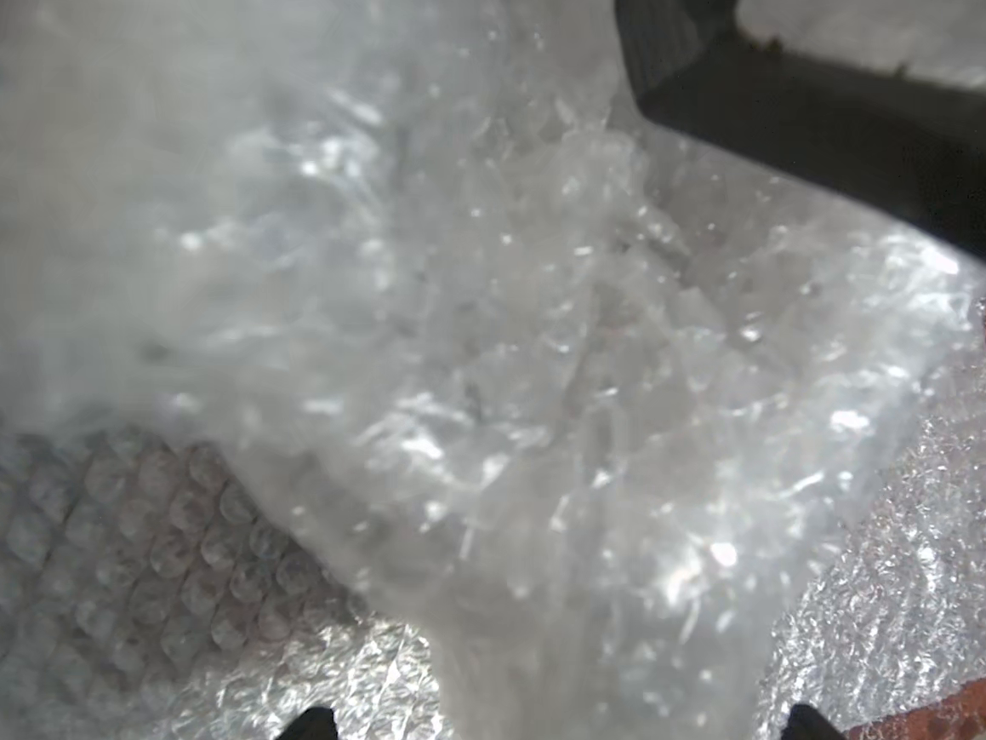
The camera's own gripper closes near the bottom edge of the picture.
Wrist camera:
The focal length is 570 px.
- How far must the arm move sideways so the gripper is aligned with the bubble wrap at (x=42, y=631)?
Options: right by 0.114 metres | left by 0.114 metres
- left by 0.114 metres
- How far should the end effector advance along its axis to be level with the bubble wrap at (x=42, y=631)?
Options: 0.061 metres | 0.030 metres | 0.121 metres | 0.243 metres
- 0.030 metres
